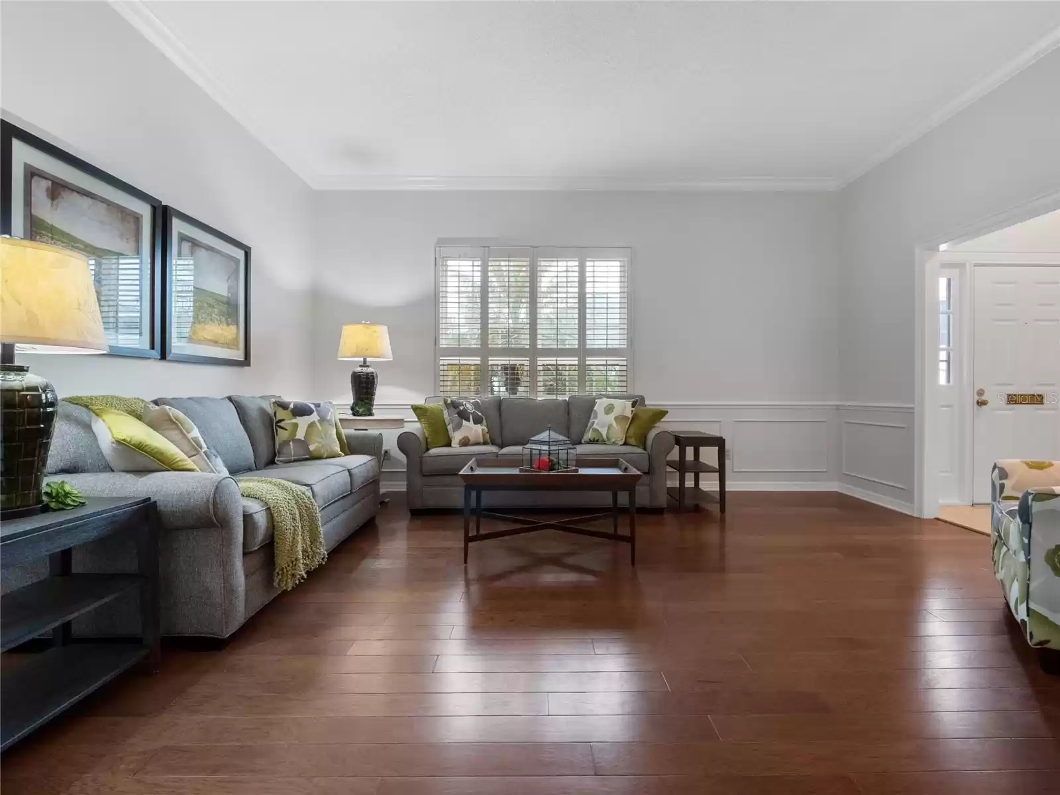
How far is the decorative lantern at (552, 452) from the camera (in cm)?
316.2
